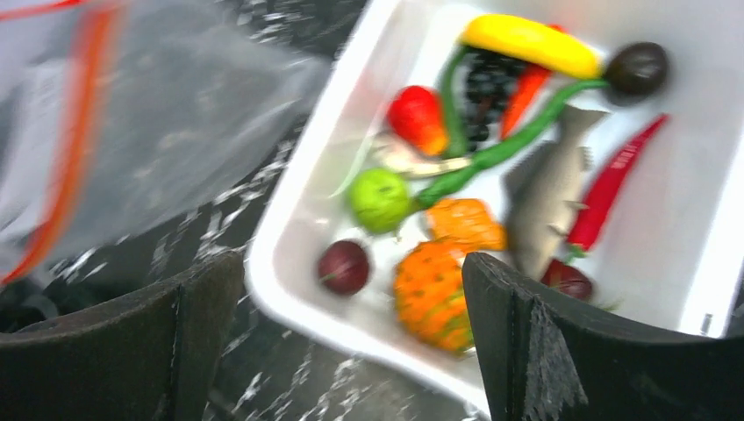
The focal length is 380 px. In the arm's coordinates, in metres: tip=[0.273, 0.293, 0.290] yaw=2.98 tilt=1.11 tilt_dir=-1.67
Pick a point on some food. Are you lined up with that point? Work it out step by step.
Food: pixel (504, 34)
Spot straight below the gripper: (391, 285)
Error right in the picture ≈ 0.124 m
Error up in the picture ≈ 0.246 m
Picture right, in the arm's axes = (cos(yaw), sin(yaw)) = (cos(2.98), sin(2.98)) = (-0.987, 0.161)
Picture up, in the arm's axes = (-sin(yaw), cos(yaw)) = (-0.161, -0.987)
Move = error right * picture right + error up * picture up = 0.124 * (-0.987, 0.161) + 0.246 * (-0.161, -0.987) = (-0.162, -0.223) m
Target = tip + move = (0.273, 0.293) + (-0.162, -0.223) = (0.111, 0.070) m
Distance to move = sqrt((-0.162)^2 + (-0.223)^2) = 0.276 m
Lined up (within 0.02 m)? 0.276 >= 0.02, so no
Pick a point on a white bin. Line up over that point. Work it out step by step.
White bin: pixel (662, 265)
Spot straight below the gripper: (391, 285)
Error right in the picture ≈ 0.219 m
Error up in the picture ≈ 0.008 m
Picture right, in the arm's axes = (cos(yaw), sin(yaw)) = (cos(2.98), sin(2.98)) = (-0.987, 0.161)
Picture up, in the arm's axes = (-sin(yaw), cos(yaw)) = (-0.161, -0.987)
Move = error right * picture right + error up * picture up = 0.219 * (-0.987, 0.161) + 0.008 * (-0.161, -0.987) = (-0.217, 0.027) m
Target = tip + move = (0.273, 0.293) + (-0.217, 0.027) = (0.056, 0.320) m
Distance to move = sqrt((-0.217)^2 + 0.027^2) = 0.219 m
Lined up already (within 0.02 m)? 0.219 >= 0.02, so no
